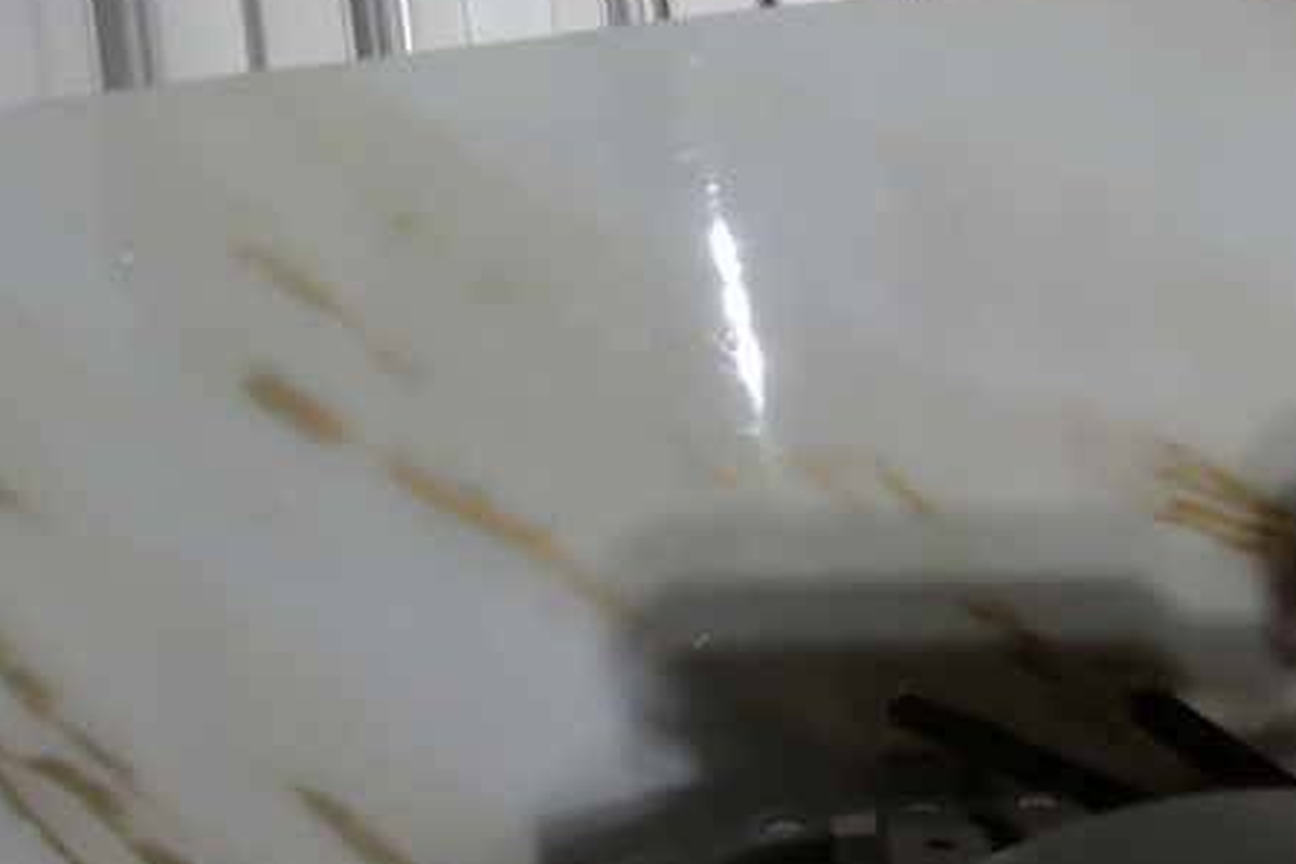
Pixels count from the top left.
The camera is 9.1 in above the tabletop.
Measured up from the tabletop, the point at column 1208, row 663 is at 0.0 in.
